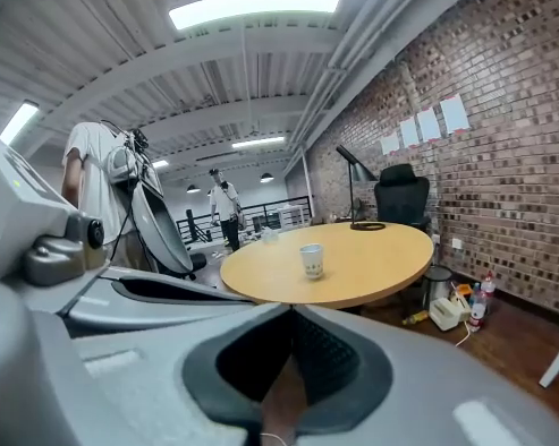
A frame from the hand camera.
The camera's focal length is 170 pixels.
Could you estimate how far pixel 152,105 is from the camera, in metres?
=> Approx. 2.274 m.
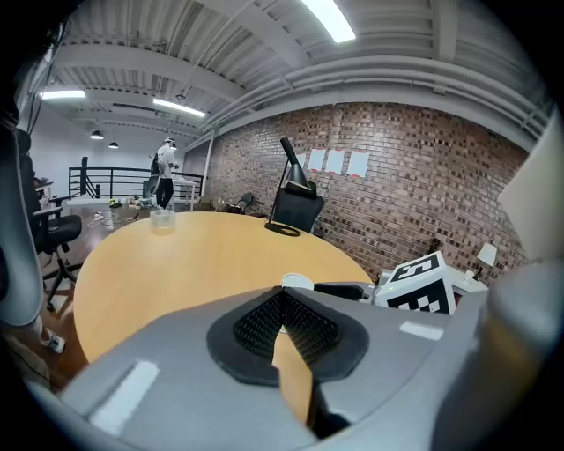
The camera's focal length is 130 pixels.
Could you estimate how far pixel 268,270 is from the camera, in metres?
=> Approx. 0.375 m.
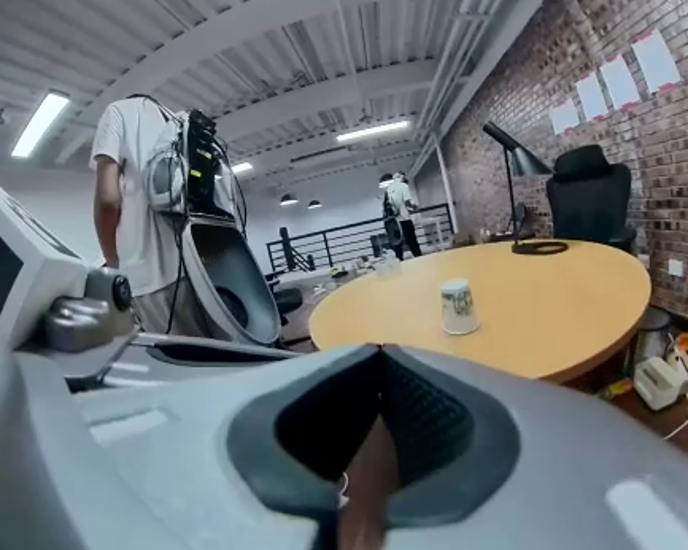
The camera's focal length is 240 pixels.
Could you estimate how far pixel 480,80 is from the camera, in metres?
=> Approx. 2.080 m.
